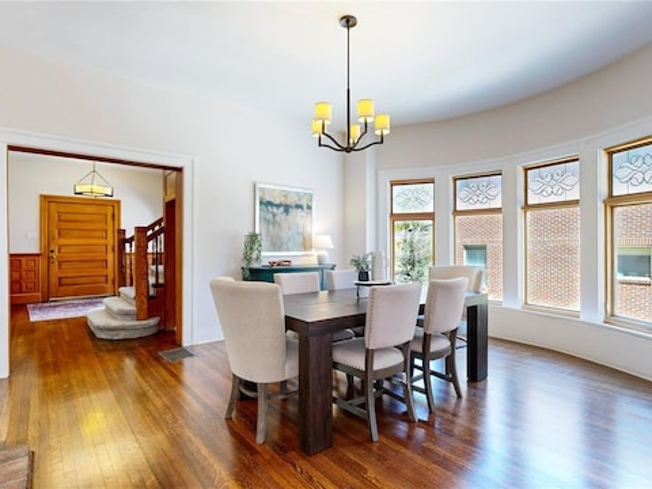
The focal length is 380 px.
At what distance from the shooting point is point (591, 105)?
3.64 m

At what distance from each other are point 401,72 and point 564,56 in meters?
1.45

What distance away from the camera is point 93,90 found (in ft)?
12.4

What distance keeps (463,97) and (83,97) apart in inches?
156

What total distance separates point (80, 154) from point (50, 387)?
7.00 feet

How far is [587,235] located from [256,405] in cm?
356

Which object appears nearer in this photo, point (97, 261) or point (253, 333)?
point (253, 333)

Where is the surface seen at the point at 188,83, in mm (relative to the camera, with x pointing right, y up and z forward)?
(-1467, 1723, 4097)

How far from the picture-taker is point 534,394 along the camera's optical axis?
2.84 meters

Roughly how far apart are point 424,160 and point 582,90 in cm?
196

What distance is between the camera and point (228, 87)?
419 cm

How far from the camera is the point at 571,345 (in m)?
3.83

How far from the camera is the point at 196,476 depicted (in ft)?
6.36

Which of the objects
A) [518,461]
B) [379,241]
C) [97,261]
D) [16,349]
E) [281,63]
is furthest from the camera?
[97,261]

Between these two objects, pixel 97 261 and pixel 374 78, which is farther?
pixel 97 261

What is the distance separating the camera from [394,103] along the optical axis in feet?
14.8

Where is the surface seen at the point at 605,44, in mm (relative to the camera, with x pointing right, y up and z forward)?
(2356, 1686, 3073)

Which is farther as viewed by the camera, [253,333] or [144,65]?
[144,65]

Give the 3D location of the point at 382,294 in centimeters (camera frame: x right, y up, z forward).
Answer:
(34, -30, 224)

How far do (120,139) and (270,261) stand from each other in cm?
218

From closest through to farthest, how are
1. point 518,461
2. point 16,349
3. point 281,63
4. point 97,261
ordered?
point 518,461 < point 281,63 < point 16,349 < point 97,261

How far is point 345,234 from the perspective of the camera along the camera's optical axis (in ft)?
19.1

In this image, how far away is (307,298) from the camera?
3.08 metres
